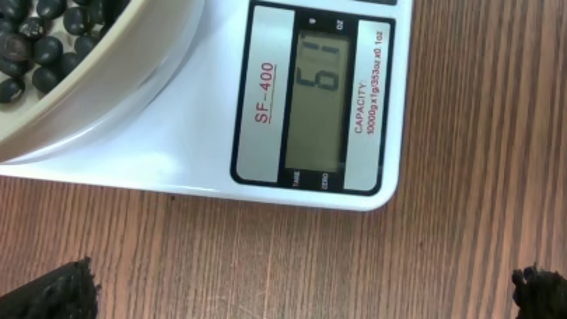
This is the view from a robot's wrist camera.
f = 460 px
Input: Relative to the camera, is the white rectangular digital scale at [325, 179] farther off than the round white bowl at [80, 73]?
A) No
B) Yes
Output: B
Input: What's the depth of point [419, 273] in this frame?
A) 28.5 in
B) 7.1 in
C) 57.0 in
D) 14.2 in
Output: B
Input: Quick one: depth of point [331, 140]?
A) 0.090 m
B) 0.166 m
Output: B
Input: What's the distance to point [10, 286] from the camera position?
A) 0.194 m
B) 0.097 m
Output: A
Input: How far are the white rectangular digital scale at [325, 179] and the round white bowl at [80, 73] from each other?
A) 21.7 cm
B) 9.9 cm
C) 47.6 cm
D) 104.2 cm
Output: B
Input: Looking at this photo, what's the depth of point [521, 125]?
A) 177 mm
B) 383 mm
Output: A
